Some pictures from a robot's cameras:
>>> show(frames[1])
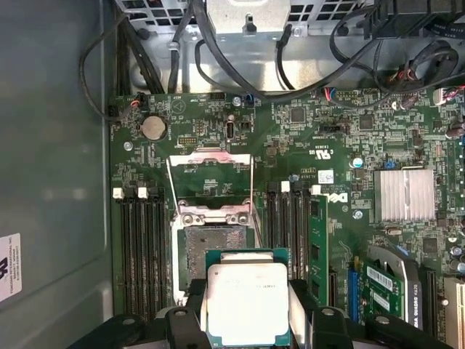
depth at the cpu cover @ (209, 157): 9.6 inches
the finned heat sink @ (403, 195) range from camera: 9.1 inches
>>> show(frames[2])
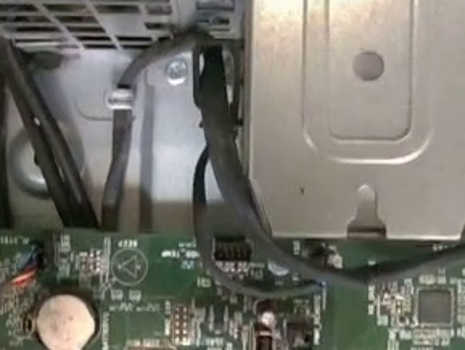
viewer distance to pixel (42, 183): 8.9 inches
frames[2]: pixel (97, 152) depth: 9.0 inches
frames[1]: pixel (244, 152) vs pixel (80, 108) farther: pixel (244, 152)
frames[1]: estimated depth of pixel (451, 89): 9.4 inches
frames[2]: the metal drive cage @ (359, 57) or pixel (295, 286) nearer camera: the metal drive cage @ (359, 57)
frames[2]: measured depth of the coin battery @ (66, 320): 8.2 inches
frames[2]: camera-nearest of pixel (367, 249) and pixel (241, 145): pixel (241, 145)
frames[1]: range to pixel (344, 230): 9.6 inches
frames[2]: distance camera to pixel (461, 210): 5.3 inches
